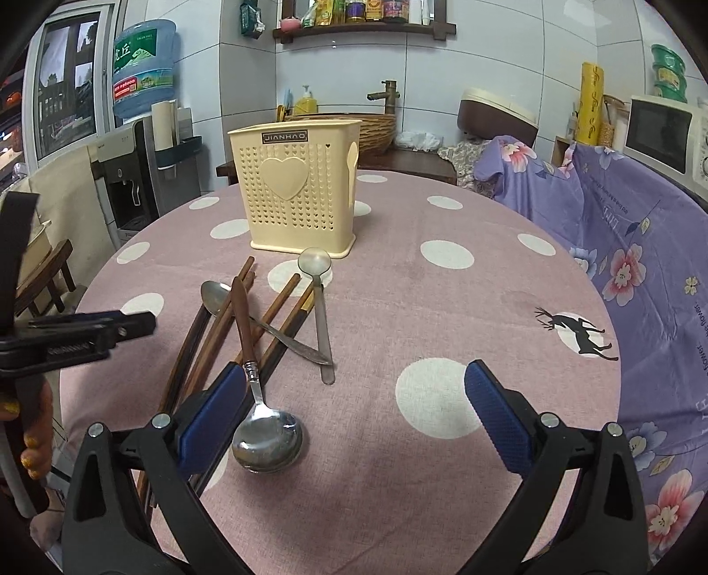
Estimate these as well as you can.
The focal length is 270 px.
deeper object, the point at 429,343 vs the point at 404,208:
the point at 404,208
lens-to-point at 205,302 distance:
23.5 centimeters
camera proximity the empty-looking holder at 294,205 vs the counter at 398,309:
the counter
